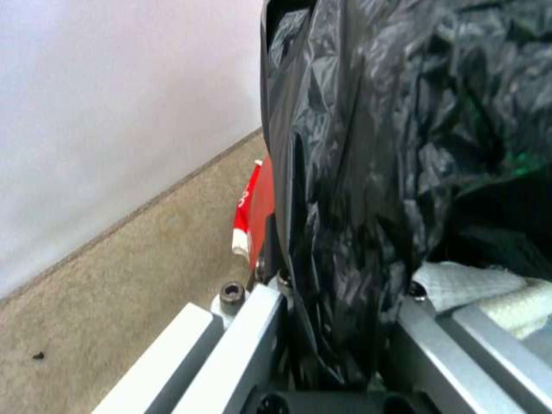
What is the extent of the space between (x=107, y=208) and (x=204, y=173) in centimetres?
15.0

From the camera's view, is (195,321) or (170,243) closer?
(195,321)

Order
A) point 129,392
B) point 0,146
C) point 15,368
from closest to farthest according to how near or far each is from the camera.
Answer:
point 129,392
point 0,146
point 15,368

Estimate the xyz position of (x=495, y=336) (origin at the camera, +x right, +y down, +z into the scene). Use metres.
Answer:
(0.057, 0.025, 0.072)

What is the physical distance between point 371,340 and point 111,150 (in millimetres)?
341

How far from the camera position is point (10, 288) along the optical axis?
34.2cm

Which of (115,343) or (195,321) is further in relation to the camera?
(115,343)

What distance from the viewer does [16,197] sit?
0.285 m

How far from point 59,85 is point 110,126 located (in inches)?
2.10

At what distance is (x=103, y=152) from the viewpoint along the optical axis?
321 millimetres

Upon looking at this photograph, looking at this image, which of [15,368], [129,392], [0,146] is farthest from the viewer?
[15,368]

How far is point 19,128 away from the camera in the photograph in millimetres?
268

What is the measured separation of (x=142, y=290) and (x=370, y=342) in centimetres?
37.8

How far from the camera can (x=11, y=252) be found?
314 millimetres

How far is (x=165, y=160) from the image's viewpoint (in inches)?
15.08

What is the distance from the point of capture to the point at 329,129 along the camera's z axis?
75 millimetres

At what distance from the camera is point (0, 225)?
288mm

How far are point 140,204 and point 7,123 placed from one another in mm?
162

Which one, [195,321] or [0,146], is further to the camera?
[0,146]

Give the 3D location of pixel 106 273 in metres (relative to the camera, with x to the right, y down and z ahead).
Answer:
(-0.236, 0.070, 0.387)

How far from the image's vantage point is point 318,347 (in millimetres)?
78

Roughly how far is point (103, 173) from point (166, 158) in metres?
0.077

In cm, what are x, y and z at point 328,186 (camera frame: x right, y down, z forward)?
(1.4, -0.4, 7.5)
